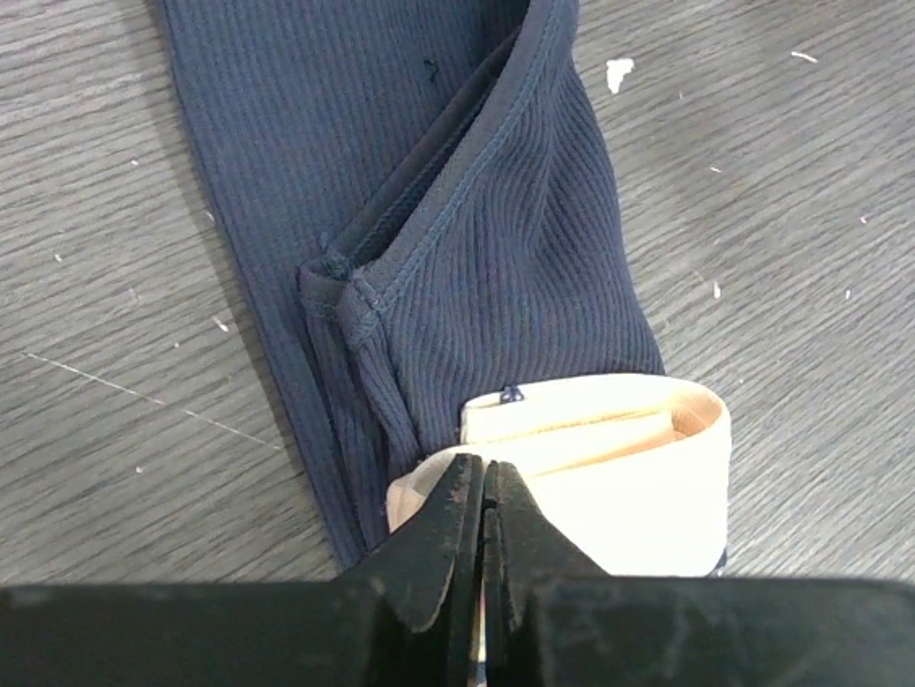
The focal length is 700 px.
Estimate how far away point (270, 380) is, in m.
0.148
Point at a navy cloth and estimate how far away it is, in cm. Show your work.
Location: (408, 174)
Endpoints: (243, 285), (615, 196)
Size in the image = √((615 - 243)² + (285 - 196)²) = 382 px
Real size ≈ 8.3 cm
Distance = focal length · real size / size in the image = 700 · 8.3 / 382 = 15.2 cm
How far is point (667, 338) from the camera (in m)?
0.186
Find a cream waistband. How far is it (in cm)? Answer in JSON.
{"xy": [614, 439], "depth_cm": 15.2}
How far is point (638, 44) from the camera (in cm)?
18.1
